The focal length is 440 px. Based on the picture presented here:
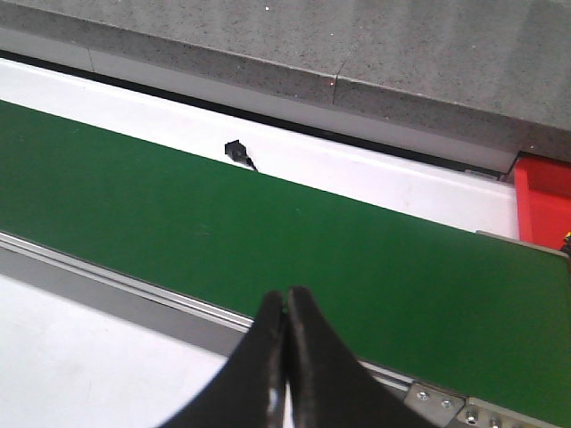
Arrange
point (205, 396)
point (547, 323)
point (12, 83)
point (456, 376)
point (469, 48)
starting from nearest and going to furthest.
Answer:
point (205, 396) → point (456, 376) → point (547, 323) → point (469, 48) → point (12, 83)

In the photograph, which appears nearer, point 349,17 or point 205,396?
point 205,396

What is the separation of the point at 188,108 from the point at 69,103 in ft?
0.532

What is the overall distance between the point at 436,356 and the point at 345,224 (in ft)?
0.417

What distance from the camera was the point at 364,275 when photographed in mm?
342

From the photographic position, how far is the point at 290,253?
0.353 meters

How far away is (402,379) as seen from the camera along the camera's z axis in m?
0.290

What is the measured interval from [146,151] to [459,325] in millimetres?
318

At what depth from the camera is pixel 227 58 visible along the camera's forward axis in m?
0.546

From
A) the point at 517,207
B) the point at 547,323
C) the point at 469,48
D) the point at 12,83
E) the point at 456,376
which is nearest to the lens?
the point at 456,376

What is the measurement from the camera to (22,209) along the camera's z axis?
14.71 inches

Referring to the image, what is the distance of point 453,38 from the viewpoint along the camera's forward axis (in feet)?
1.985

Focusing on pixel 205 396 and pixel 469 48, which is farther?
pixel 469 48

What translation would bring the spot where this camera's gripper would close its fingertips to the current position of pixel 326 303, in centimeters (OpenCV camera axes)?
(2.9, 4.1, 20.5)

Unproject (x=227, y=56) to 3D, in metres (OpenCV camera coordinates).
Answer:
(-0.068, -0.181, 0.544)

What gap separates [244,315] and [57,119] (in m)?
0.311

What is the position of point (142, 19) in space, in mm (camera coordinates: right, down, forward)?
(-188, -247, 592)

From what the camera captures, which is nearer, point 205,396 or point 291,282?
point 205,396

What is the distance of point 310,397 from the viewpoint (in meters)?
0.067

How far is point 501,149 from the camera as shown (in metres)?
0.507

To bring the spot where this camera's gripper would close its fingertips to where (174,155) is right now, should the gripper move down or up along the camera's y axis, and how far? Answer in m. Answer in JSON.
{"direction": "up", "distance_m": 0.079}

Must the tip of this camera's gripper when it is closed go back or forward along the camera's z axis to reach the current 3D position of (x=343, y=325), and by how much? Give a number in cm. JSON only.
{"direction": "forward", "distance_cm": 19.4}

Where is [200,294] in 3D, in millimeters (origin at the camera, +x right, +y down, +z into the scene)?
(-60, 66, 320)

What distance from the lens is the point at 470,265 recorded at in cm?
35.6

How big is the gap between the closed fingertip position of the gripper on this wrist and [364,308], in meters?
0.217

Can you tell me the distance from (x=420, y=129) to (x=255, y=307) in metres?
0.327
